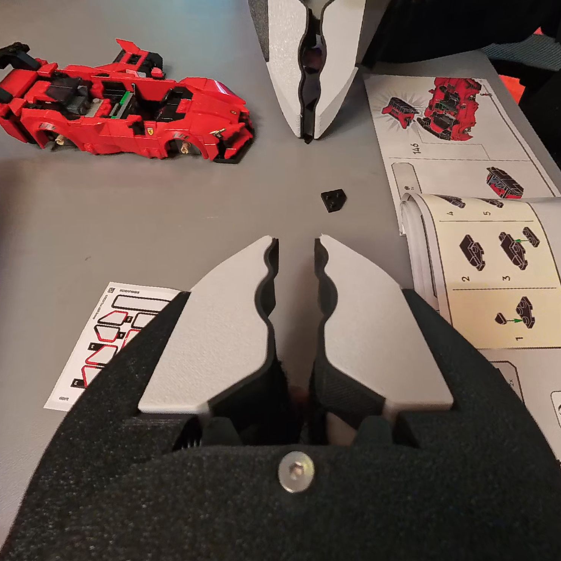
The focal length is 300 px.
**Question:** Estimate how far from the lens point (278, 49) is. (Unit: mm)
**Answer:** 201

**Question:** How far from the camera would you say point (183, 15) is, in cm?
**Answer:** 33.2

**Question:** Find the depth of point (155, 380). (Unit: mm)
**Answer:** 73

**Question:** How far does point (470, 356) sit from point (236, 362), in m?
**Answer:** 0.057

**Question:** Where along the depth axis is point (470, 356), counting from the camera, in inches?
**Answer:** 2.8

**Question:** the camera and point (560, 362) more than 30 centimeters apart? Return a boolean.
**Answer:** false

